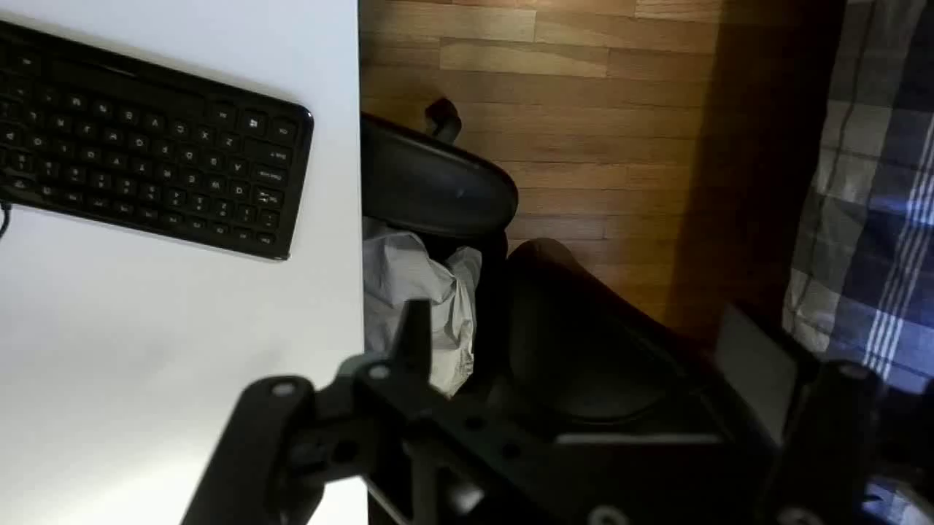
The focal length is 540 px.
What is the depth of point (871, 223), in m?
0.829
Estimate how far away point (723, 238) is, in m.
1.386
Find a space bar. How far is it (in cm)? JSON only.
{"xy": [105, 82], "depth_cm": 41.7}
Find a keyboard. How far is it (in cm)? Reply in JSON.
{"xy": [150, 150], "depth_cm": 43.9}
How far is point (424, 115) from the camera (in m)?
1.159
